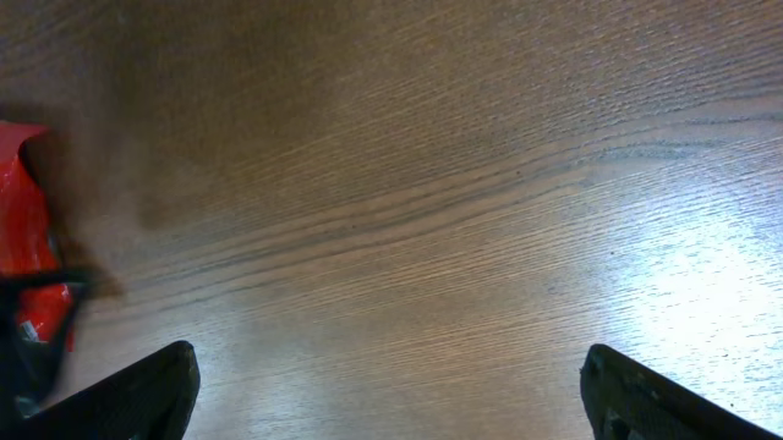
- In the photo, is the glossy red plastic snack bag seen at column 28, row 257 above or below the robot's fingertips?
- above
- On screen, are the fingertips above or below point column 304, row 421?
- above
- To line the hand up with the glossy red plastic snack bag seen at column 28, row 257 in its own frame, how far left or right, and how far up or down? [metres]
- left 0.237 metres and down 0.059 metres
